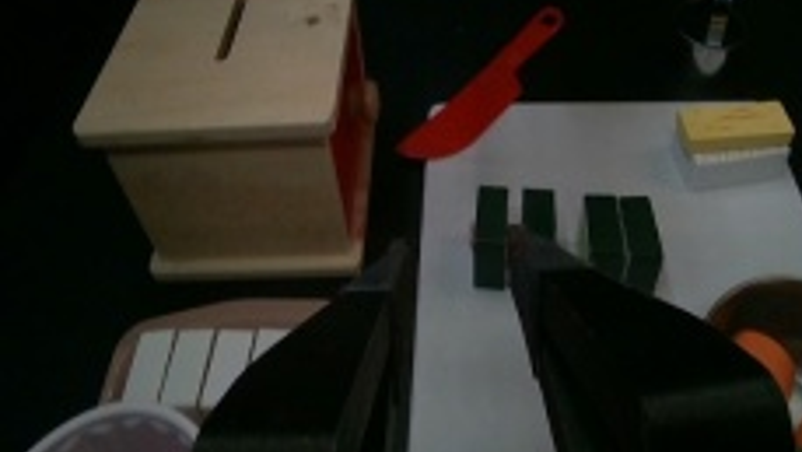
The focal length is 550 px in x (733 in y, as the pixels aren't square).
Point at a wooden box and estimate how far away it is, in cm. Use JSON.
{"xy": [239, 57], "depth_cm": 34.3}
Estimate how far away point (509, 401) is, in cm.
31.8
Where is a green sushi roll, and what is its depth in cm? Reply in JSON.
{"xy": [541, 211], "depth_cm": 34.3}
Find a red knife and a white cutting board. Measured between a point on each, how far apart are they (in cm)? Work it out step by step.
Red knife: at (481, 82), depth ≈ 46.6 cm
White cutting board: at (488, 397), depth ≈ 31.9 cm
Offset in the image plane ≈ 15.7 cm
Depth offset = 46.6 - 31.9 = 14.7 cm
Total distance = √(offset in the image plane² + depth offset²) = √(15.7² + 14.7²) = 21.5 cm
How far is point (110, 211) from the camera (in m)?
0.411
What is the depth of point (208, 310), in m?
0.355
